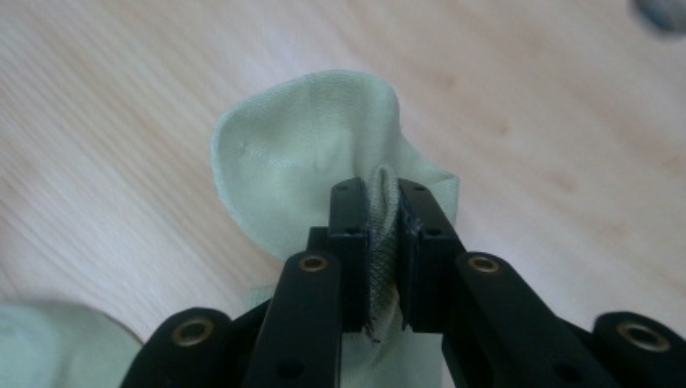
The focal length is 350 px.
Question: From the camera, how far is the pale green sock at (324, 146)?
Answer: 0.135 meters.

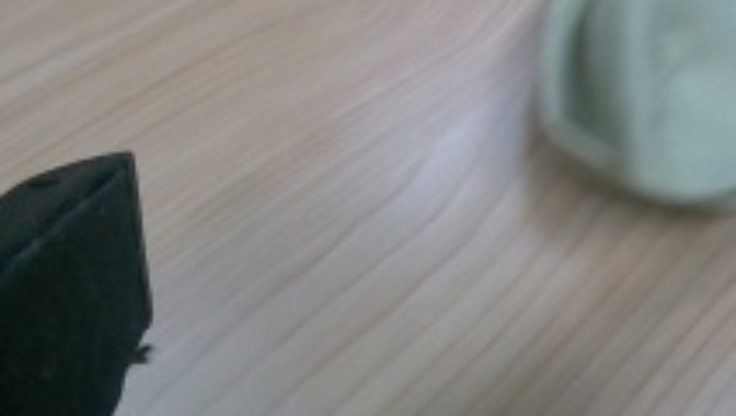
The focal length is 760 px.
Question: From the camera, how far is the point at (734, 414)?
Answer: 0.143 meters.

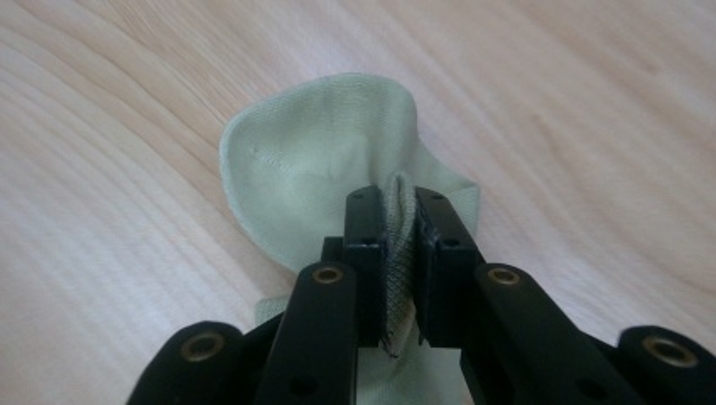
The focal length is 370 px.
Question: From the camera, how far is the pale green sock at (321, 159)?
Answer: 0.129 meters.

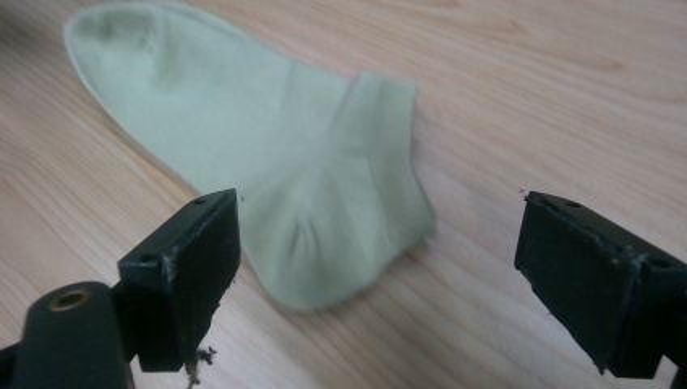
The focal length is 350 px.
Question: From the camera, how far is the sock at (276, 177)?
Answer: 0.147 meters.

